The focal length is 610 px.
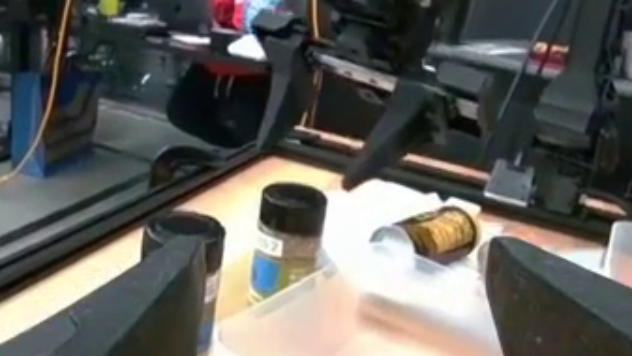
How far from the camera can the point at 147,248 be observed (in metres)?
0.32

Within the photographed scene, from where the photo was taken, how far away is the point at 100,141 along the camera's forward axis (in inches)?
137.05

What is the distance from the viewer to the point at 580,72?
0.66 m

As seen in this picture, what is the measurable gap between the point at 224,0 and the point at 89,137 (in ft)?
3.79

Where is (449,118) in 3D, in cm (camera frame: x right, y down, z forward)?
(8.5, -3.8, 39.9)

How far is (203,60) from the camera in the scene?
7.674ft

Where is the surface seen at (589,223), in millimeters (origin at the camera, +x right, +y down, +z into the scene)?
(313, 52, 718)

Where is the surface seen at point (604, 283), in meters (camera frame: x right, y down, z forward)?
(0.040, 0.015, 0.088)

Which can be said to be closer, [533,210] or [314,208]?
[314,208]

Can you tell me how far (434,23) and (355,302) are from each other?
0.671 feet

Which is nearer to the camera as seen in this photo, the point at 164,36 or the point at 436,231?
the point at 436,231

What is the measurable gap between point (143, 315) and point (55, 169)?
3209 mm

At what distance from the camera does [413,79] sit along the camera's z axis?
0.38 metres

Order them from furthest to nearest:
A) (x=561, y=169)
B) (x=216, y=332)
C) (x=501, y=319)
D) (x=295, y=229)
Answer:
(x=561, y=169)
(x=295, y=229)
(x=216, y=332)
(x=501, y=319)

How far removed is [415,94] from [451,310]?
0.18 m

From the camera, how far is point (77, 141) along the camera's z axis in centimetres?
313.8

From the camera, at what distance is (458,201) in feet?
2.39

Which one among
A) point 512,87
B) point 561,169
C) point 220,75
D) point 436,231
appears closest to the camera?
point 436,231

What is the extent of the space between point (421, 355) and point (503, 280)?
0.35m

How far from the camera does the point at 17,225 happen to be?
2.40 m

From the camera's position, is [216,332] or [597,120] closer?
[216,332]

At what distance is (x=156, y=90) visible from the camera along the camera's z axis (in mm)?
3710

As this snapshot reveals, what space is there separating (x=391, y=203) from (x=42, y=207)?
7.622 feet
